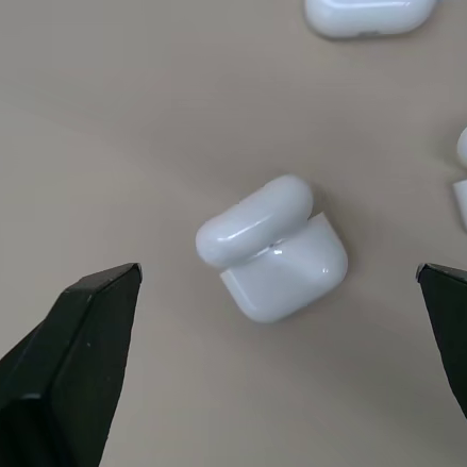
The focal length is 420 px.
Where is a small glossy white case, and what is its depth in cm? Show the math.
Pixel: (280, 260)
Edge pixels: (241, 201), (307, 304)
Span in pixels = √((307 - 241)² + (304 - 201)²) = 122 px
Physical span ≈ 4.6 cm
Depth = focal length × physical span / span in pixels = 420 × 4.6 / 122 = 15.8 cm
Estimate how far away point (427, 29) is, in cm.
15.4
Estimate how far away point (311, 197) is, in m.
0.152
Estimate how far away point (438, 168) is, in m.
0.159
